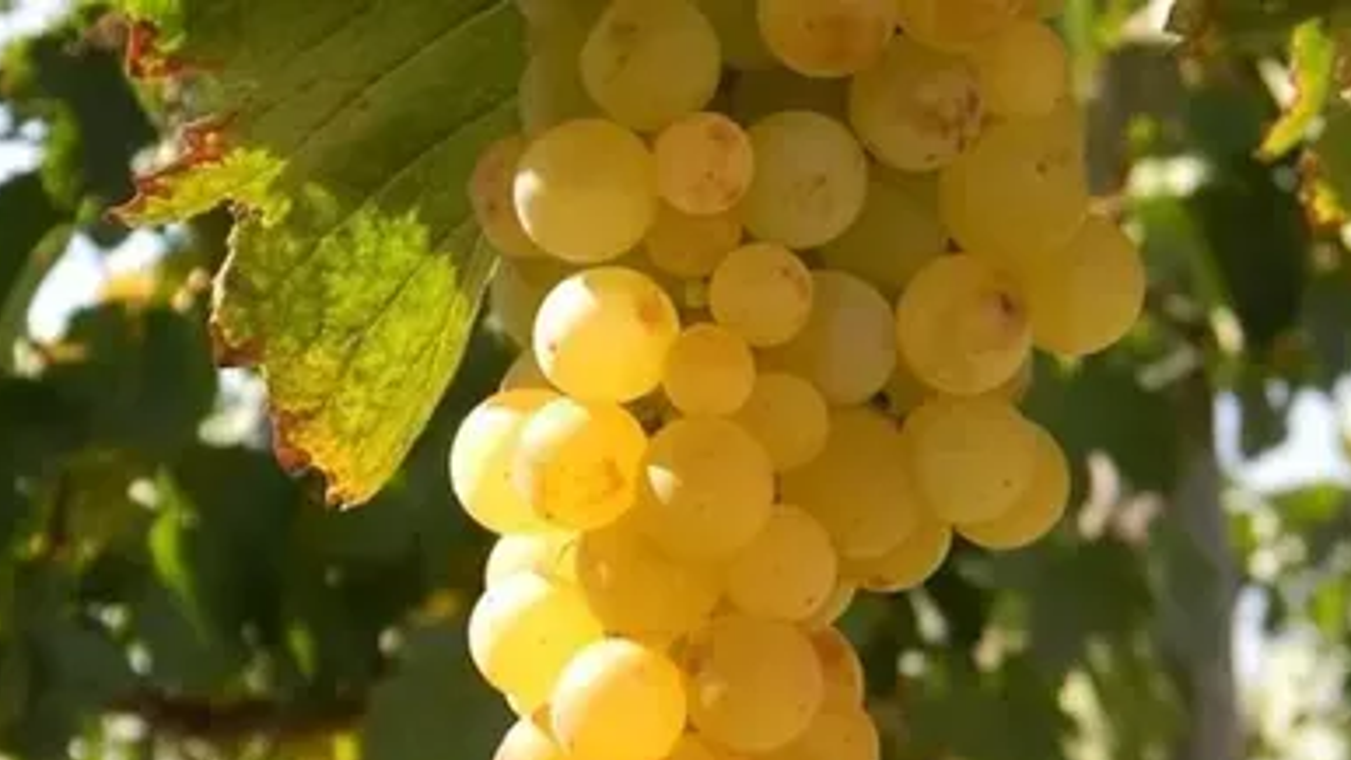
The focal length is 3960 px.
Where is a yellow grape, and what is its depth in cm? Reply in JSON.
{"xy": [1016, 190], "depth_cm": 37.5}
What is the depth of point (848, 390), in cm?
36.6
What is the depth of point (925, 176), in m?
0.378
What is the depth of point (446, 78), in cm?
38.4
